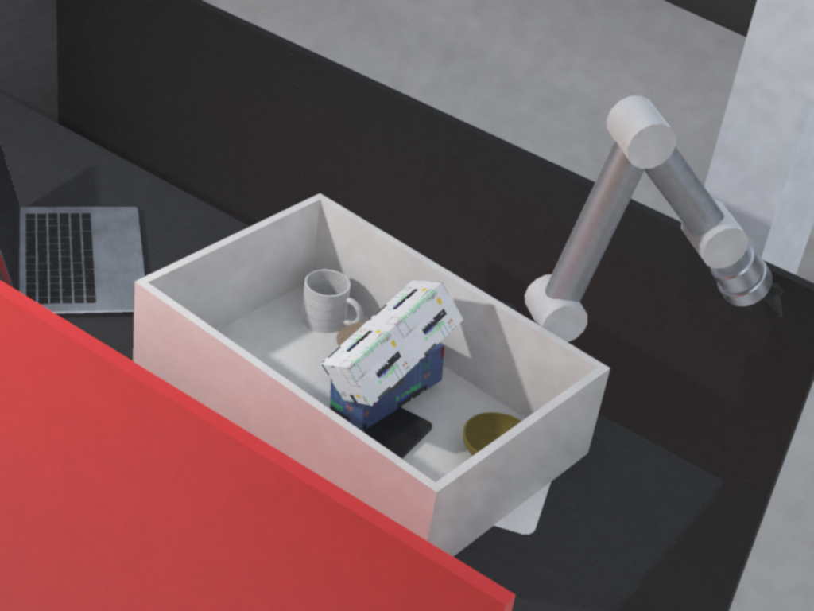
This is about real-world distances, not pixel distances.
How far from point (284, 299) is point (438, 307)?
37.6cm

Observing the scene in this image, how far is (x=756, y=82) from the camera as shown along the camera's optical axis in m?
3.03

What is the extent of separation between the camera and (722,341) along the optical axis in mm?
2578

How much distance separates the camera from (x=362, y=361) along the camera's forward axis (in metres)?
2.20

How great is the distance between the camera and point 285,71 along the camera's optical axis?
2.92m

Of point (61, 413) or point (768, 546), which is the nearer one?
point (61, 413)

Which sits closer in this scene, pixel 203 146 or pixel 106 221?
pixel 106 221

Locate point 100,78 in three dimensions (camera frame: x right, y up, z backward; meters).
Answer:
(-0.661, 0.490, -3.250)

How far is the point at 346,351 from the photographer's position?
2234 millimetres

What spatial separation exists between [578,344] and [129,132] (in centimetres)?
113.4

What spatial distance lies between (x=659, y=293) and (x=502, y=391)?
39.7cm

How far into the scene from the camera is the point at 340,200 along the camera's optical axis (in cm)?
297.8

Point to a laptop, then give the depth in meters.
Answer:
(70, 254), 2.561 meters

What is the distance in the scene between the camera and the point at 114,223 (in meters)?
2.65

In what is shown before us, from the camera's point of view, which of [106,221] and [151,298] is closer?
[151,298]

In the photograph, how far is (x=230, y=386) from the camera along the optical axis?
2.20 metres

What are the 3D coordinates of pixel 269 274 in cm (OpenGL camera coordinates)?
(-22.8, 5.2, -249.4)

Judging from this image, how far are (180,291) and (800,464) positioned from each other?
184.7 cm
